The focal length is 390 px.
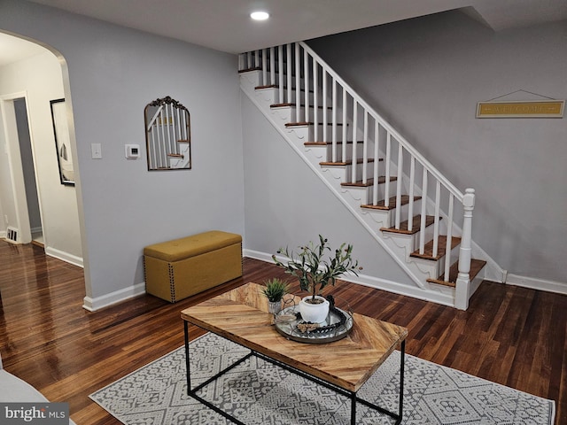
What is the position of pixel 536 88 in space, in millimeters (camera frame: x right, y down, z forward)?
(2241, -1103, 3412)

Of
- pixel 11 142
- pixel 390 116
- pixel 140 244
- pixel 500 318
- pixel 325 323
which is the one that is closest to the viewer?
pixel 325 323

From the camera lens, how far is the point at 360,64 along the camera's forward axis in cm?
442

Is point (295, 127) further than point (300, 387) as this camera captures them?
Yes

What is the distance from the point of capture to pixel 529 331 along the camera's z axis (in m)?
2.80

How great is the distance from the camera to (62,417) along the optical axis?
150cm

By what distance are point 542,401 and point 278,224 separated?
2840 mm

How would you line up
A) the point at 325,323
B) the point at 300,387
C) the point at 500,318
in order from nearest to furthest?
the point at 325,323 < the point at 300,387 < the point at 500,318

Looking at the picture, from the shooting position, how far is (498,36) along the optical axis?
3.52m

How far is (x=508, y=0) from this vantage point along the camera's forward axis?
2.69 metres

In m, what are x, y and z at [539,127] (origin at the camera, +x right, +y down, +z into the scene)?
(2.29, -0.76, 3.44)

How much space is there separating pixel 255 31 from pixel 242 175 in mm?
1658

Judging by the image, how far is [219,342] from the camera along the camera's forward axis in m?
2.68

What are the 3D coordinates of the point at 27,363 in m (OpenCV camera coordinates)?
(-1.61, 0.95, 2.43)

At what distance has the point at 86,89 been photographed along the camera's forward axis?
302 cm

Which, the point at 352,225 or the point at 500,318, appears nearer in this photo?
the point at 500,318

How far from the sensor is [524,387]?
2172 mm

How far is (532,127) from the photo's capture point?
347cm

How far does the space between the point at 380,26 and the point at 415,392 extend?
145 inches

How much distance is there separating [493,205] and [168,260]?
3118mm

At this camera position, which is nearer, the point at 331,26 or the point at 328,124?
the point at 331,26

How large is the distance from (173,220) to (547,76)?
364cm

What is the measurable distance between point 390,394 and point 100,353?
1846 mm
